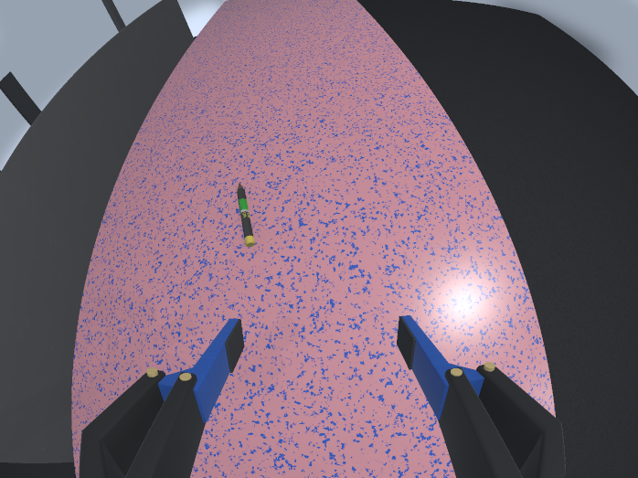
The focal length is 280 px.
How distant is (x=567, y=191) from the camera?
49.39 inches

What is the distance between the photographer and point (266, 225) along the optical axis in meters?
0.311

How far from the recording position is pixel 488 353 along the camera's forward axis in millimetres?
211

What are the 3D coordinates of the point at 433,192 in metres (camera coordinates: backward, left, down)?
(-0.300, -0.129, -0.052)

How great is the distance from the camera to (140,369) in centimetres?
24.7

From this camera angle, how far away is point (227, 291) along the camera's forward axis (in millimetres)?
279

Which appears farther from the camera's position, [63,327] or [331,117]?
[63,327]

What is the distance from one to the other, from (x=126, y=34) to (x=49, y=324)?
954 mm

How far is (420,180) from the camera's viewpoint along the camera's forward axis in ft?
1.017

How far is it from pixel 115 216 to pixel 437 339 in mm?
462

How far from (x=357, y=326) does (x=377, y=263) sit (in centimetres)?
6.4

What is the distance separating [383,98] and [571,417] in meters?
1.480

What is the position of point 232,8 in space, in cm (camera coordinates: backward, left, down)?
(-88.4, 36.1, -97.1)

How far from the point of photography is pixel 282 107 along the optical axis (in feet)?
1.366

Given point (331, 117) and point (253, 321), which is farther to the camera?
point (331, 117)

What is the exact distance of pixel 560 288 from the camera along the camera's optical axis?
1021 millimetres

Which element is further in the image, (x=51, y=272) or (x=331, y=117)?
(x=51, y=272)
